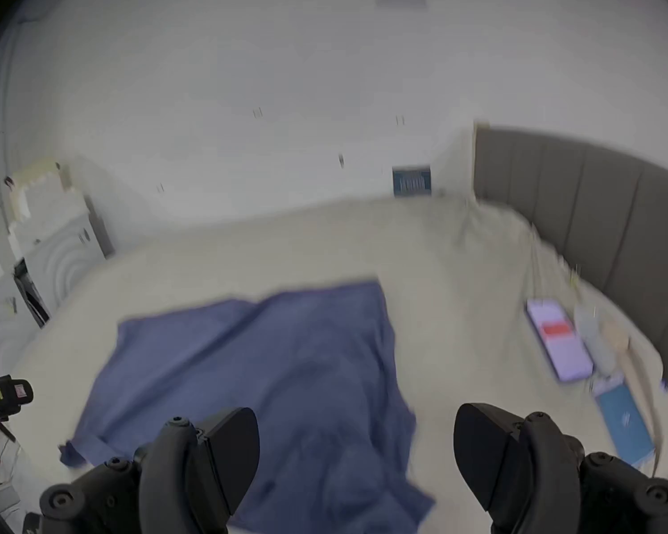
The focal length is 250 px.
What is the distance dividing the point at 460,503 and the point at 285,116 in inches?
50.17

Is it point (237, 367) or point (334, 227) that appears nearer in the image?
point (237, 367)

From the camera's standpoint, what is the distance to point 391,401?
0.281m

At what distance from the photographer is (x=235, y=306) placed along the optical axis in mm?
493

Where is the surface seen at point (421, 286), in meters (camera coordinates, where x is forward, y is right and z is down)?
(0.473, 0.170, 0.037)

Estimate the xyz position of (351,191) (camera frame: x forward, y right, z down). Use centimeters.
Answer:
(114.3, 7.7, -34.8)

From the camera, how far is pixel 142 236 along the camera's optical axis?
129.1 centimetres

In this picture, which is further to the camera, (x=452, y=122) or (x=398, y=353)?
(x=452, y=122)

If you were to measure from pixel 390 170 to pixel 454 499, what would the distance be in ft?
3.772

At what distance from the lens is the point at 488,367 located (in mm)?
296

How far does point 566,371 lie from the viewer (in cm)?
24.1

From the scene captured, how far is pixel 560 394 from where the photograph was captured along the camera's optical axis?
22.2 cm

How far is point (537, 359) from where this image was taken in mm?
280

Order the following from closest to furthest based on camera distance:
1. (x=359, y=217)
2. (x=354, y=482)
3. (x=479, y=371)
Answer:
1. (x=354, y=482)
2. (x=479, y=371)
3. (x=359, y=217)

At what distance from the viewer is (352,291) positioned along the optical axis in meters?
0.468

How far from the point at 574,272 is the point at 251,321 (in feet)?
2.222

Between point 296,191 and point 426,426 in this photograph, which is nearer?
point 426,426

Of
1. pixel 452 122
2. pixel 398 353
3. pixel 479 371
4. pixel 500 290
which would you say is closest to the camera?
pixel 479 371

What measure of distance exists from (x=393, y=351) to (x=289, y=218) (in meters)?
0.747

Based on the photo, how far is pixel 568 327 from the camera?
29.7 centimetres

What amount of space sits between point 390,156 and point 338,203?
32.2 centimetres

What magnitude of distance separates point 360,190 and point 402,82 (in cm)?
53.4

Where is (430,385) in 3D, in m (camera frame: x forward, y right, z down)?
(0.300, 0.128, 0.159)
